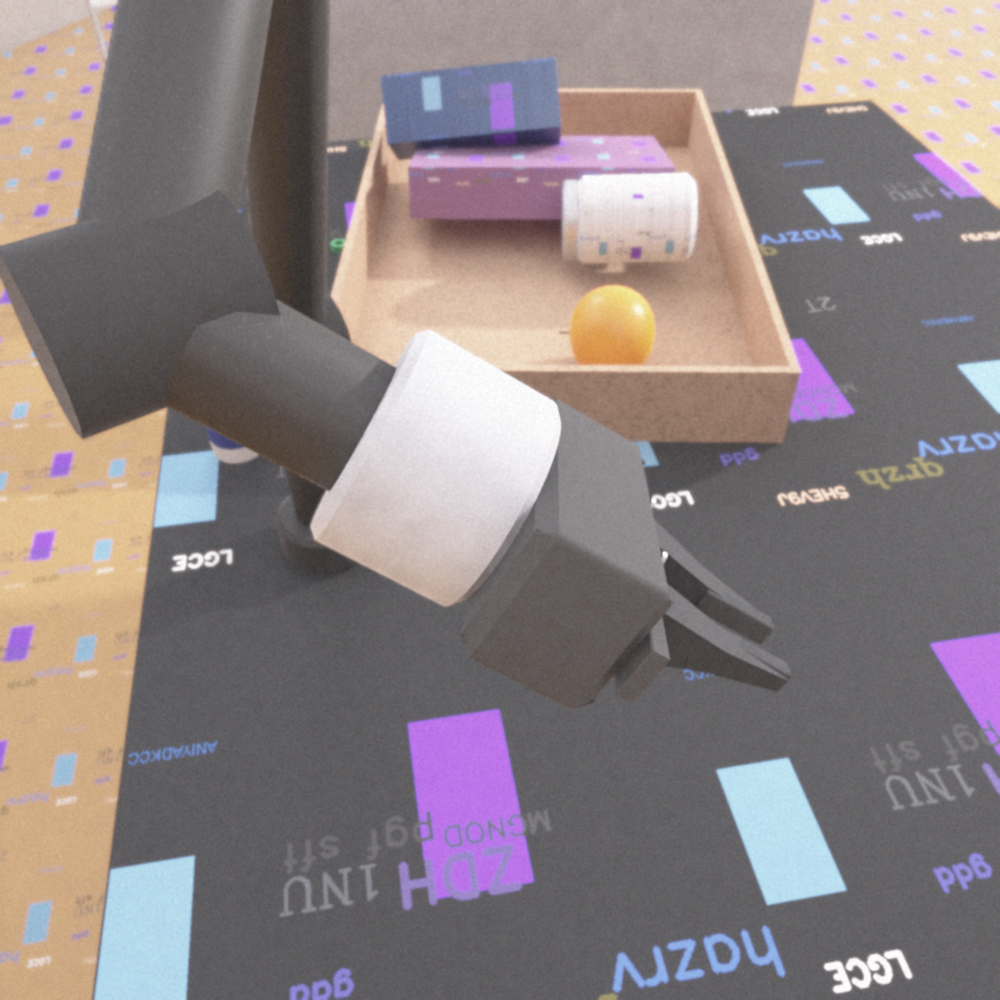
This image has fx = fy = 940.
[INFO] camera-nearest of the box at (472, 107) and point (480, 910): point (480, 910)
[INFO] camera-nearest of point (933, 873) and point (472, 162): point (933, 873)
[INFO] camera-nearest of the jar at (629, 218) and point (338, 423): point (338, 423)
[INFO] camera-nearest of point (561, 657) and point (965, 1): point (561, 657)
[INFO] straight-line distance the jar at (629, 218) to the box at (472, 107): 24.0 cm
[INFO] camera range to point (230, 42): 26.5 cm
[INFO] point (230, 42) / point (561, 657) distance: 19.6 cm
